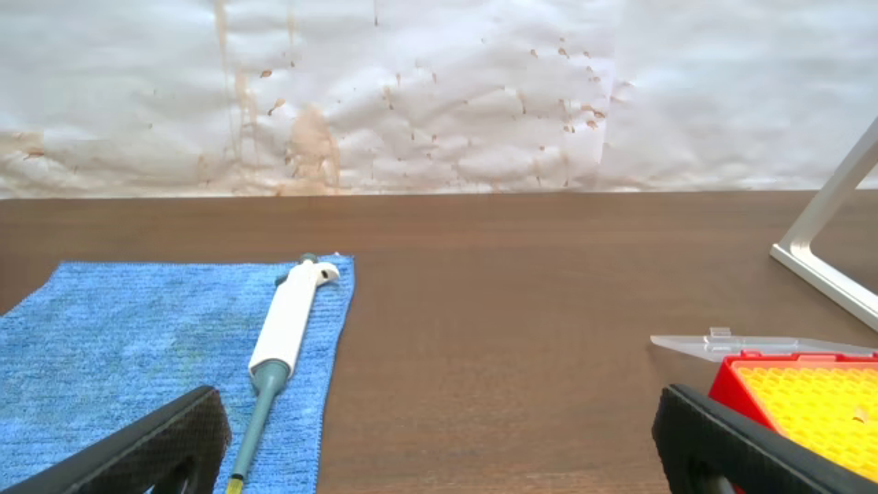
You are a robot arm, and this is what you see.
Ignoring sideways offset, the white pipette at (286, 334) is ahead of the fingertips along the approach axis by 19.2 centimeters.
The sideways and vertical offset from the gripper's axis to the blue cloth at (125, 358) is 24.5 centimeters left and 15.3 centimeters down.
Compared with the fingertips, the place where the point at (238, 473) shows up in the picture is lower.
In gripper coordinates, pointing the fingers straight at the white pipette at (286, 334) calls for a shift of 12.1 centimeters left and 13.2 centimeters down.
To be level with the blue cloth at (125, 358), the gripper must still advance 17.9 centimeters.
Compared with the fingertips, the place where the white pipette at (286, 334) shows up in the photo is higher.
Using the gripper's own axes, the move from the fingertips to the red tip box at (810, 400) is 20.0 centimeters right, 10.7 centimeters down and 12.1 centimeters forward.
